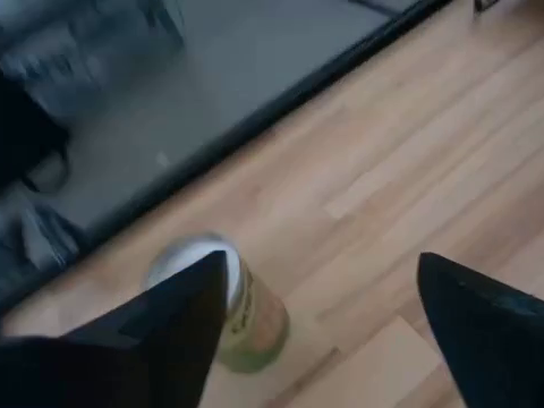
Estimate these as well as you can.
fingertips to the can, forward component along the approach axis only (centimetres)? 10.1 cm.
Horizontal and vertical move so the jaws point at the can (centimetres)? Left by 3.8 cm, then down by 10.4 cm.
